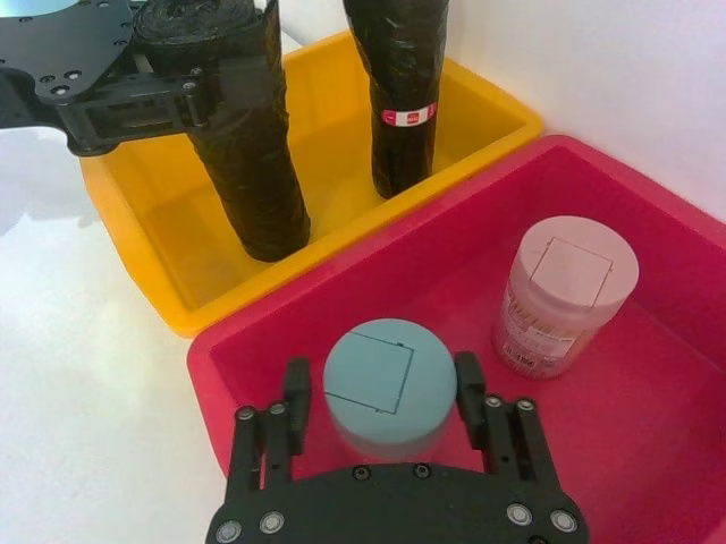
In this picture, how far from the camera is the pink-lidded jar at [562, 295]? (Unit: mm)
181mm

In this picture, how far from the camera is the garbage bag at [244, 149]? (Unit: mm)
215mm

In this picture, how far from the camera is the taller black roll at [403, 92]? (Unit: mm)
249mm

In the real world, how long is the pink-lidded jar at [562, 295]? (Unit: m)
0.085m

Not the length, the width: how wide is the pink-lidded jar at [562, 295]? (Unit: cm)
4.7cm

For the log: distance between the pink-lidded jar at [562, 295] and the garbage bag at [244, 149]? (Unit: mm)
158mm

